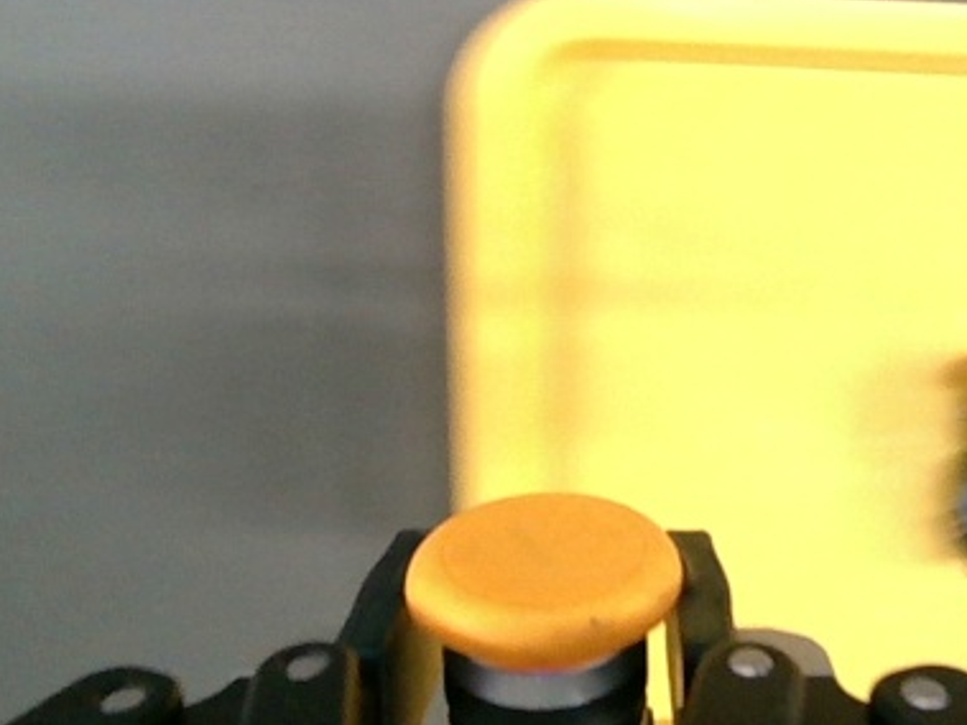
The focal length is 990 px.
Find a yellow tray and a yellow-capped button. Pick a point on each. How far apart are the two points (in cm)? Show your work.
Yellow tray: pixel (794, 246), depth ≈ 32.4 cm
Yellow-capped button: pixel (542, 588), depth ≈ 13.2 cm
Offset across the image ≈ 8.6 cm
Depth offset = 32.4 - 13.2 = 19.2 cm
Distance = √(offset across the image² + depth offset²) = √(8.6² + 19.2²) = 21.0 cm
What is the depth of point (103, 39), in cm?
31.3
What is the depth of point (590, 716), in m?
0.13
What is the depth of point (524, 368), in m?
0.33
